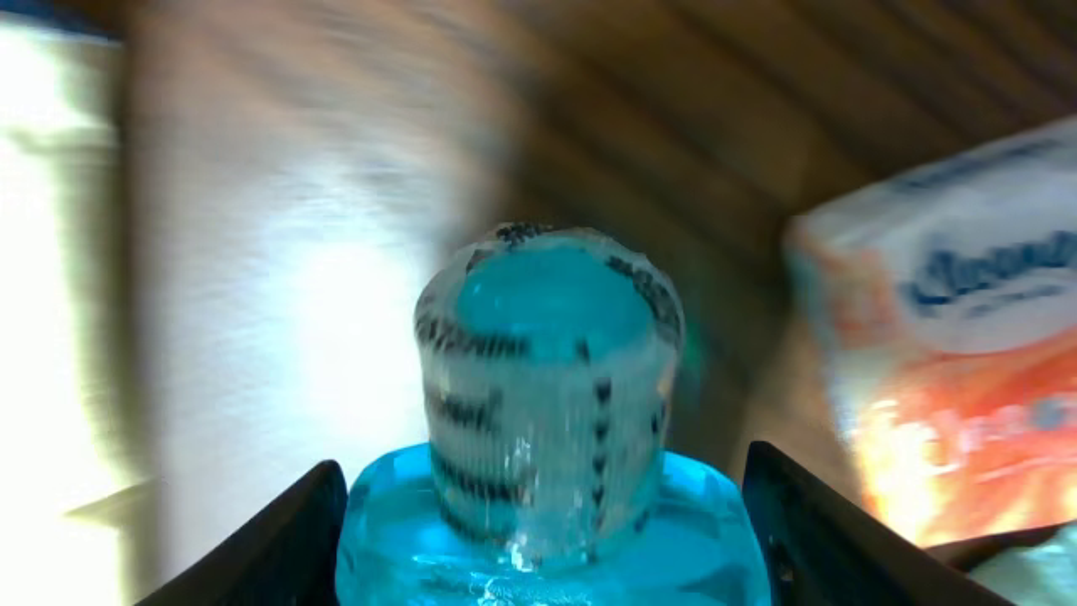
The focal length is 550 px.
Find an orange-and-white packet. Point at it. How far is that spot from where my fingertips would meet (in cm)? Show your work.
Where the fingertips would meet: pixel (532, 501), depth ≈ 9.5 cm
Orange-and-white packet: pixel (933, 260), depth ≈ 8.7 cm
Forward = object depth - fingertip depth = 8.7 - 9.5 = -0.8 cm
Right of the fingertips ≈ 6.5 cm
Down from the fingertips ≈ -4.1 cm
Distance = sqrt(forward^2 + right^2 + down^2) = sqrt((-0.8)^2 + 6.5^2 + (-4.1)^2) = 7.7 cm
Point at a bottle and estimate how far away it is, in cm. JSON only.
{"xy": [535, 510], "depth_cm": 6.8}
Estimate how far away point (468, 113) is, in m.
0.10
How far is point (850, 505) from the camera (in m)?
0.07
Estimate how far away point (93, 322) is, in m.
0.12
